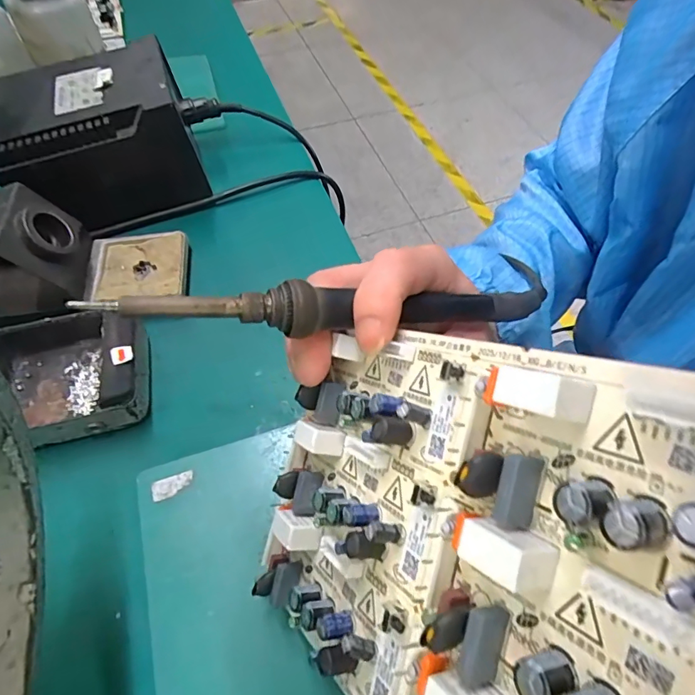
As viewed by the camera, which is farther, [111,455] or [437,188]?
[437,188]

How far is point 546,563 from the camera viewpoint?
12.0 centimetres

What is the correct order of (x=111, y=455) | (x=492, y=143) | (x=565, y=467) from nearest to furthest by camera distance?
(x=565, y=467) → (x=111, y=455) → (x=492, y=143)

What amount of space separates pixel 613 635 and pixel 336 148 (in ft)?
5.649

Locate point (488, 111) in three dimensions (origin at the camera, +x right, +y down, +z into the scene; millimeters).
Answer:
(536, -896, 1759)

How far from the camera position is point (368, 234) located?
1409 millimetres

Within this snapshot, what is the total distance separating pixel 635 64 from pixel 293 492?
0.271 m

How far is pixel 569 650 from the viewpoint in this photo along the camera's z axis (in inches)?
4.42

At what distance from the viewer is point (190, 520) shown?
0.845 feet

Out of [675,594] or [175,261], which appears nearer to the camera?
[675,594]

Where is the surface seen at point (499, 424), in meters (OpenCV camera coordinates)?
(0.046, 0.023, 0.141)

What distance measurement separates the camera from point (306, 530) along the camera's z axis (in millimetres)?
203

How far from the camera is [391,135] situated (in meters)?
1.719

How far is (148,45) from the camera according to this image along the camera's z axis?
14.75 inches

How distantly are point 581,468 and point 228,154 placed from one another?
43.2 centimetres

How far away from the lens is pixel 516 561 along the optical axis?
11.2 cm

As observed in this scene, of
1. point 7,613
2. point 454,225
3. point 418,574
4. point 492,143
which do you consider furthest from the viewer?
point 492,143

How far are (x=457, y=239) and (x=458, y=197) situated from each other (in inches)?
5.59

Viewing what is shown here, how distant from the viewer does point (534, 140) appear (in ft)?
5.415

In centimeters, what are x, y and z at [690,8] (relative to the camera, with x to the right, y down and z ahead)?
(15.6, -15.4, 20.9)

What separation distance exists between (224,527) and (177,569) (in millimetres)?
29

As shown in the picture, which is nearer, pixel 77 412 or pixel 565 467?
pixel 565 467

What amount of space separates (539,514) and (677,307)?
0.690 ft
